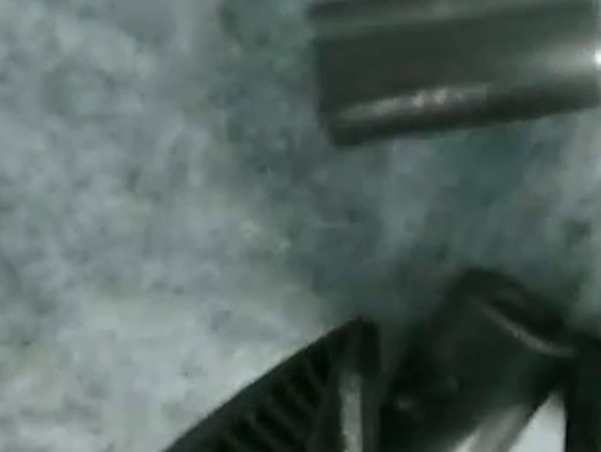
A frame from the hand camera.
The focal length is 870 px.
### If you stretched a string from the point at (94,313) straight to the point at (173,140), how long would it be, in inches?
1.1 in

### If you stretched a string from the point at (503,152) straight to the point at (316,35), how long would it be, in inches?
1.1 in

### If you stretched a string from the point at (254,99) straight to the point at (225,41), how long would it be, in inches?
0.3 in

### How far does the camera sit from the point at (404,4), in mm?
99 mm

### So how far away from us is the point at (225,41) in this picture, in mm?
114 mm

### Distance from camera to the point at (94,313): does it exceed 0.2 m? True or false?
False

